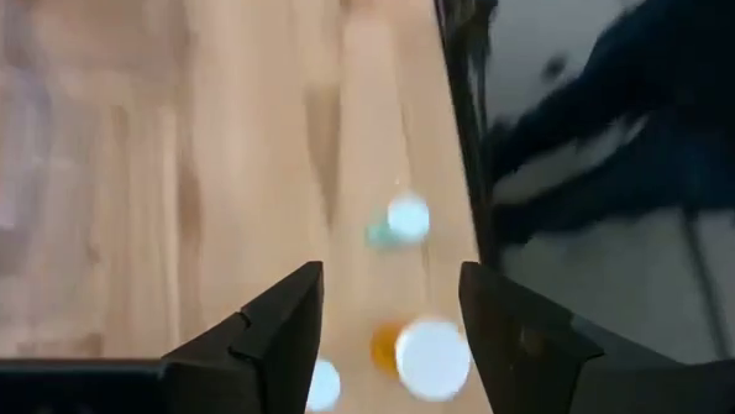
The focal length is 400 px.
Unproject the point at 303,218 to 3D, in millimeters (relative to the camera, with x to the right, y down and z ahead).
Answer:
(-48, 8, 301)

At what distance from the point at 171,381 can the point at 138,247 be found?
10.33 inches

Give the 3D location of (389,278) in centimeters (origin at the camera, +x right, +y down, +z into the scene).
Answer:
(1.7, 5.6, 31.2)

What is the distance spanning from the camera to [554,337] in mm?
65

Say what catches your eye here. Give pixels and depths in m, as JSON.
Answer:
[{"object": "big white cap", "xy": [428, 355], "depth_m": 0.231}]

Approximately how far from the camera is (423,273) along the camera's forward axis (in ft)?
1.06

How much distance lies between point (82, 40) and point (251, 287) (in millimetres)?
211

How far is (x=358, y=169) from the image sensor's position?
324 mm

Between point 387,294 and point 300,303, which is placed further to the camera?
point 387,294

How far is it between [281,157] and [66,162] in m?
0.14

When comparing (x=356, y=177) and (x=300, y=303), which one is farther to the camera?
(x=356, y=177)

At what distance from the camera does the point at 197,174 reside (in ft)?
0.93

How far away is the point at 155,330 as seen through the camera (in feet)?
0.83

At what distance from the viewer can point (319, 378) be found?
0.24 meters

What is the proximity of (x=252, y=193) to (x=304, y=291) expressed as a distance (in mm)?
222

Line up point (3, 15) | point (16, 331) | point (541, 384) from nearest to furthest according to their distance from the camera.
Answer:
point (541, 384) < point (16, 331) < point (3, 15)

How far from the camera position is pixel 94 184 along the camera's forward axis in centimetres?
26.0

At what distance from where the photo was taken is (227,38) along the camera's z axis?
1.025ft
